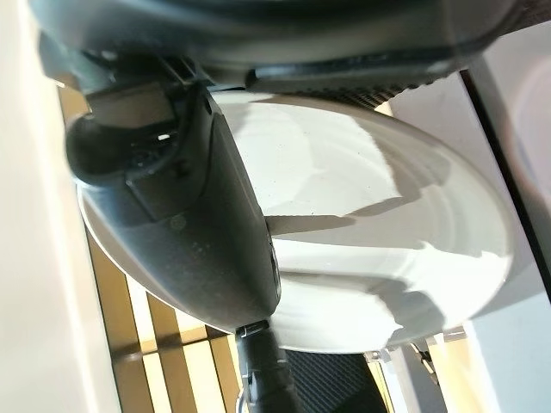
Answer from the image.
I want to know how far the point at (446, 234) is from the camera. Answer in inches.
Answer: The camera is 5 in from the point at (446, 234).
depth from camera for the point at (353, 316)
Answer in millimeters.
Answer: Close to 179 mm.
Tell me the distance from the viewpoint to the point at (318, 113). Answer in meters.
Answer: 0.08 m or so.
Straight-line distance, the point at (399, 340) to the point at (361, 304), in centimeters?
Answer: My estimate is 3 cm.
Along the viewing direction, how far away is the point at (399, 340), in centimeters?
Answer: Around 16 cm.
